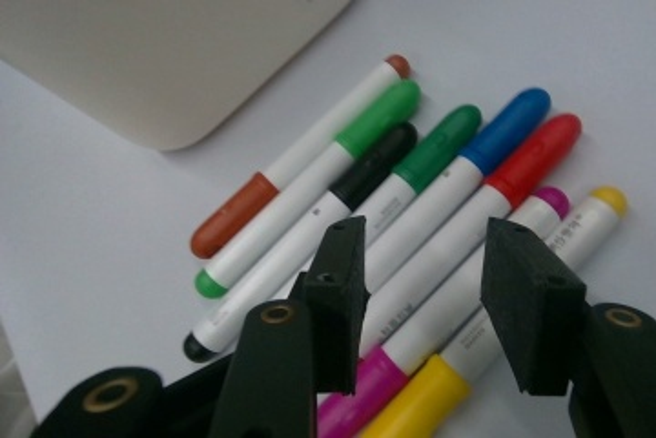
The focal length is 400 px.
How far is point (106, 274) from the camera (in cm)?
19.6
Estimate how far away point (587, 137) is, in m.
0.166
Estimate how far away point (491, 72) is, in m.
0.189
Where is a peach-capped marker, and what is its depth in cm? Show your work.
Position in the image: (268, 181)
Endpoints: (193, 252), (403, 58)
Span in the image = sqrt((403 - 193)^2 + (252 - 58)^2) = 286 px
True span ≈ 13.2 cm
Distance = focal length * true span / span in the image = 400 * 13.2 / 286 = 18.5 cm
